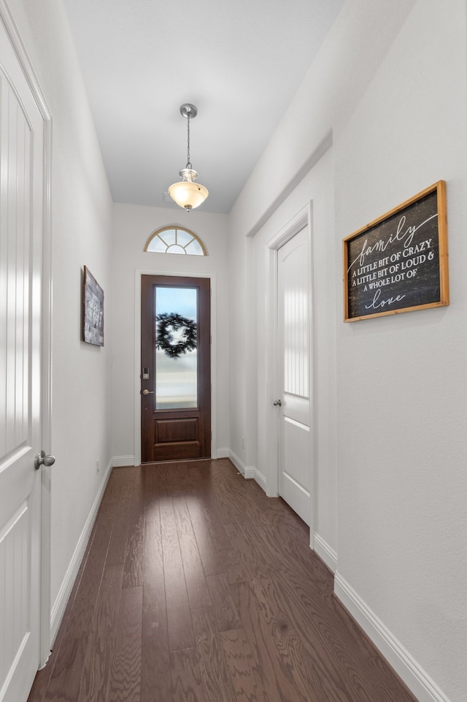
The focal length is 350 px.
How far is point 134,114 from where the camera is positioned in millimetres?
2600

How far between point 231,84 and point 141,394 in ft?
9.90

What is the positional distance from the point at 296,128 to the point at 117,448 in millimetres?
3501

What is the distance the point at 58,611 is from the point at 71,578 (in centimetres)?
28

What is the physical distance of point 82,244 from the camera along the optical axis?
89.7 inches

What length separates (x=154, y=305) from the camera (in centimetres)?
412

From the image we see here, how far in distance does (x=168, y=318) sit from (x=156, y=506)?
208 cm

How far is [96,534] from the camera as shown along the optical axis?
246 cm

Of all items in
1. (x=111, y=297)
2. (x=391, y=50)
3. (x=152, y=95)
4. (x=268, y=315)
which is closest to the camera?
(x=391, y=50)

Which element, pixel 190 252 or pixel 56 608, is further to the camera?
pixel 190 252

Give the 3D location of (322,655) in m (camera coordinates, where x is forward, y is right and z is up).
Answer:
(1.45, 0.37, -1.25)

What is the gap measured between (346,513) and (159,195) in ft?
11.6

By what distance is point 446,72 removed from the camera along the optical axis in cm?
116

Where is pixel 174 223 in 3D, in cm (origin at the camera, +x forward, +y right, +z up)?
(422, -71, 152)

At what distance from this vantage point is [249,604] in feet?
5.76

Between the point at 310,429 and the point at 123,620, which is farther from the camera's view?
the point at 310,429

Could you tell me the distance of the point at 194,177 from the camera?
2.74m

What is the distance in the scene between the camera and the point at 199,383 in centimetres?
422

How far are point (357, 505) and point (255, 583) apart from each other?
75cm

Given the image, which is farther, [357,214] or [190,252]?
[190,252]

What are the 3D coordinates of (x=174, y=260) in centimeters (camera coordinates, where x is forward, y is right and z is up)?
(419, -70, 107)

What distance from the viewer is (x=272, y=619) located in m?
1.65

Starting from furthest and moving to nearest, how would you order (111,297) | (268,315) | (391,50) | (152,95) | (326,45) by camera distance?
(111,297)
(268,315)
(152,95)
(326,45)
(391,50)
